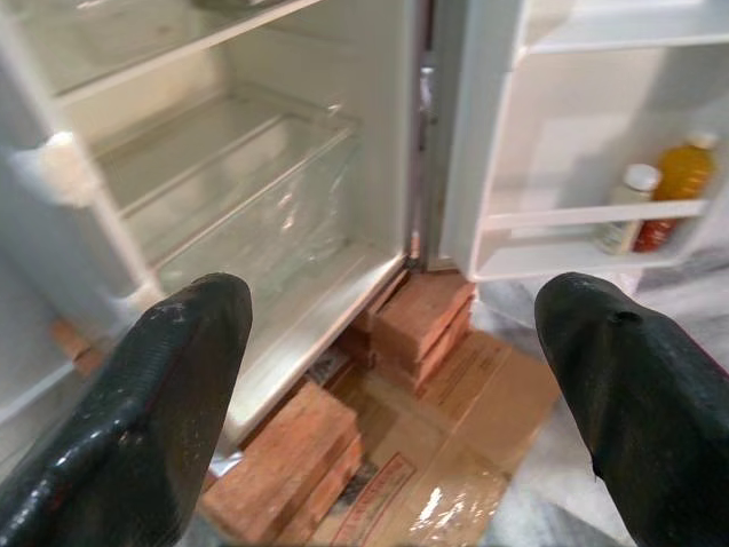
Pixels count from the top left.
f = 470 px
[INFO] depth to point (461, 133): 0.588m.
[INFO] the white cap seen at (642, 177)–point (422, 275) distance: 0.373m.
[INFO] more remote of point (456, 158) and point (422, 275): Point (422, 275).
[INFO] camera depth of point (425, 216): 0.698m.
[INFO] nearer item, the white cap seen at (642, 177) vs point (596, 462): Point (596, 462).
